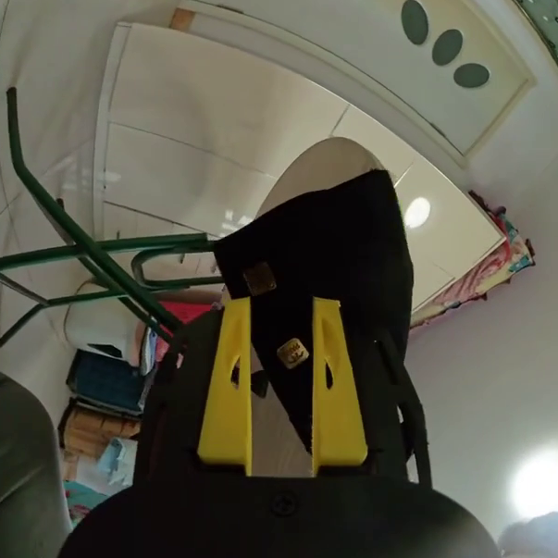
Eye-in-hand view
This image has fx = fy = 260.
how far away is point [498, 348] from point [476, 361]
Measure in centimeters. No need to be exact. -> I get 21 cm.
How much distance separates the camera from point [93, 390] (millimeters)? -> 1267 mm, roughly.
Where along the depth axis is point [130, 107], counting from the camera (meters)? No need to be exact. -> Somewhere near 0.74 m.
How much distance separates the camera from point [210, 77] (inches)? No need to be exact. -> 27 in or so.
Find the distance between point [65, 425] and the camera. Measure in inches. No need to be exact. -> I'd say 48 in.
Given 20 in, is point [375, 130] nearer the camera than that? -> nope
